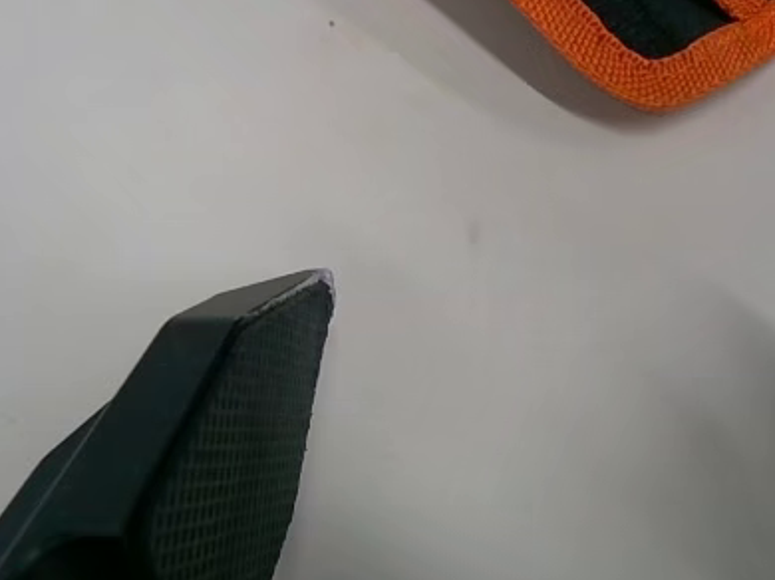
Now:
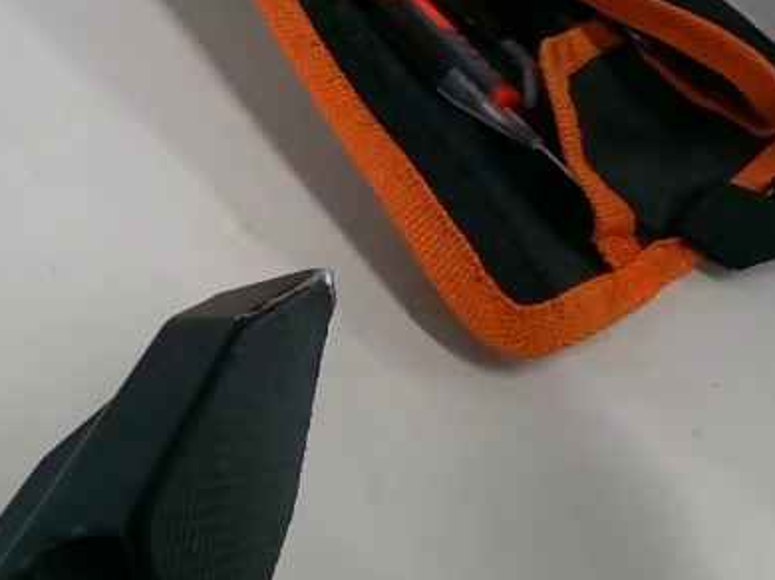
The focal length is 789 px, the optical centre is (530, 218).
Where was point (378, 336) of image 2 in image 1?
[509, 107]
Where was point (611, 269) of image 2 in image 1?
[738, 20]
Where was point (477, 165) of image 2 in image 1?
out of view
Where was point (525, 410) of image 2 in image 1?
[669, 157]
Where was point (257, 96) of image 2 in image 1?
out of view
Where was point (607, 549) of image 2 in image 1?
out of view
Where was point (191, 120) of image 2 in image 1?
out of view
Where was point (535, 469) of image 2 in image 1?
[688, 208]
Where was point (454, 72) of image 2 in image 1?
out of view
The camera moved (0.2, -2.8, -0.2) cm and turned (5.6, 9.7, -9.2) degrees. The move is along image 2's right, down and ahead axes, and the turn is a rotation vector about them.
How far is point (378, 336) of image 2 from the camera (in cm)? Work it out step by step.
In image 1: (509, 107)
Lens distortion: small
Corrected for the turn = (509, 107) rotated by (-5.6, -9.7, 9.2) degrees = (387, 171)
Parallax in y = 171 - 336 = -165 px
Pixels from centre = 171 - 218 = -47 px
Depth = (focal length * move down - pixels from centre * move ahead) / parallax = (789 * (-2.8) - (-47) * (-0.2)) / (-165) = (-2209.2 - 9.4) / (-165) = -2218.6 / (-165) = 13.4 cm
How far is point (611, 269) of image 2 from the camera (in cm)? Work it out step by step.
In image 1: (738, 20)
Lens distortion: small
Corrected for the turn = (738, 20) rotated by (-5.6, -9.7, 9.2) degrees = (619, 128)
Parallax in y = 128 - 269 = -141 px
Pixels from centre = 128 - 218 = -90 px
Depth = (focal length * move down - pixels from centre * move ahead) / parallax = (789 * (-2.8) - (-90) * (-0.2)) / (-141) = (-2209.2 - 18) / (-141) = -2227.2 / (-141) = 15.8 cm
